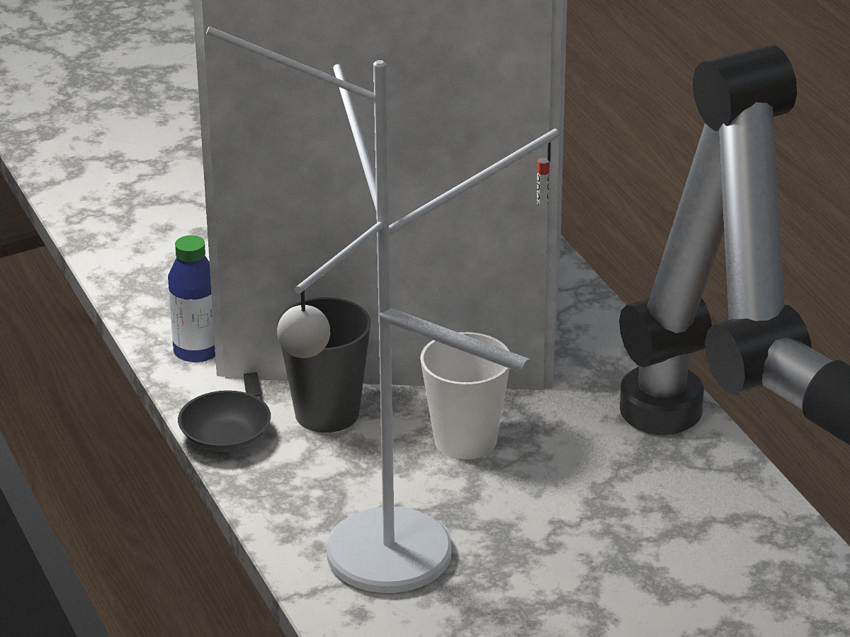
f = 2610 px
Using depth, how far is the cup located at (x=464, y=398) from the battery located at (x=542, y=182)?
A: 0.28 metres
B: 0.49 metres
=> A
If I'm looking through this camera, how far away is the bowl located at (x=224, y=420)?
A: 1.23 metres
B: 0.28 metres
C: 0.59 metres
D: 2.60 metres
=> D
How far into the scene is the cup located at (x=464, y=398), counting from the camera?
A: 1.19 metres
B: 5.24 metres
C: 0.56 metres
D: 2.49 metres
=> D
Is the ball located at (x=303, y=331) farther from the camera than the spot at (x=352, y=485), or is it the other way around?
A: the spot at (x=352, y=485)
B: the ball located at (x=303, y=331)
=> A
